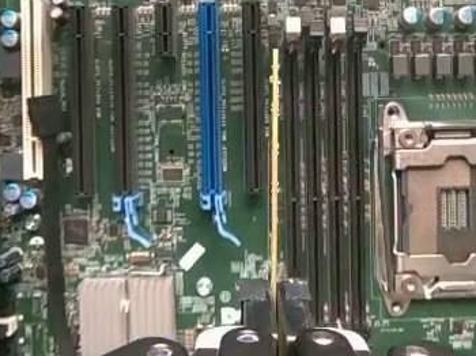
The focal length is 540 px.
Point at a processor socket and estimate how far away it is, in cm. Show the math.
Location: (452, 208)
Edges: (452, 122), (456, 298)
Span in pixels = sqrt((456 - 452)^2 + (298 - 122)^2) = 176 px
Actual span ≈ 8.3 cm
Distance = focal length * actual span / span in pixels = 540 * 8.3 / 176 = 25.5 cm
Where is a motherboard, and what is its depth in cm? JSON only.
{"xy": [305, 95], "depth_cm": 25.6}
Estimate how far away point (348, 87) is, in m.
0.26
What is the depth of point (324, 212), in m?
0.26
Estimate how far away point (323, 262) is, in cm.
25.5
